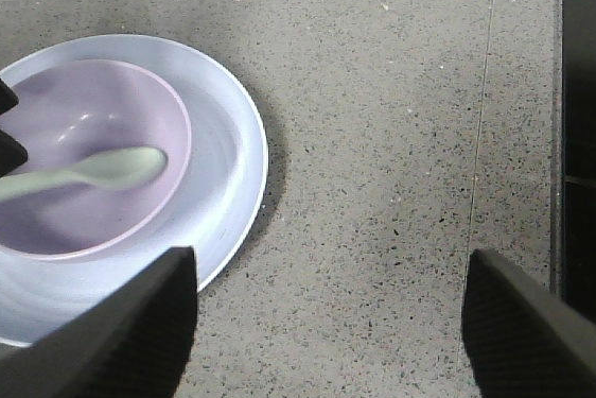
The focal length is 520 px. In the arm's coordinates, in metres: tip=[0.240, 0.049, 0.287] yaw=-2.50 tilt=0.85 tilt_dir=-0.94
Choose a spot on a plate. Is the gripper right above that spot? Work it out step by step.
Plate: at (209, 214)
Spot straight below the gripper: (324, 369)
Offset right in the picture ≈ -0.076 m
Offset up in the picture ≈ 0.092 m
Picture right, in the arm's axes = (cos(yaw), sin(yaw)) = (cos(-2.50), sin(-2.50)) = (-0.801, -0.598)
Picture up, in the arm's axes = (-sin(yaw), cos(yaw)) = (0.598, -0.801)
Move = offset right × picture right + offset up × picture up = -0.076 × (-0.801, -0.598) + 0.092 × (0.598, -0.801) = (0.116, -0.028) m
Target = tip + move = (0.240, 0.049) + (0.116, -0.028) = (0.356, 0.021) m
Distance to move = √(0.116² + (-0.028)²) = 0.119 m
Lined up (within 0.02 m)? 0.119 ≥ 0.02, so no
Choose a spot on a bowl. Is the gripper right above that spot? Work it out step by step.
Bowl: at (82, 108)
Spot straight below the gripper: (324, 369)
Offset right in the picture ≈ -0.170 m
Offset up in the picture ≈ 0.164 m
Picture right, in the arm's axes = (cos(yaw), sin(yaw)) = (cos(-2.50), sin(-2.50)) = (-0.801, -0.598)
Picture up, in the arm's axes = (-sin(yaw), cos(yaw)) = (0.598, -0.801)
Move = offset right × picture right + offset up × picture up = -0.170 × (-0.801, -0.598) + 0.164 × (0.598, -0.801) = (0.234, -0.030) m
Target = tip + move = (0.240, 0.049) + (0.234, -0.030) = (0.474, 0.019) m
Distance to move = √(0.234² + (-0.030)²) = 0.236 m
Lined up (within 0.02 m)? 0.236 ≥ 0.02, so no
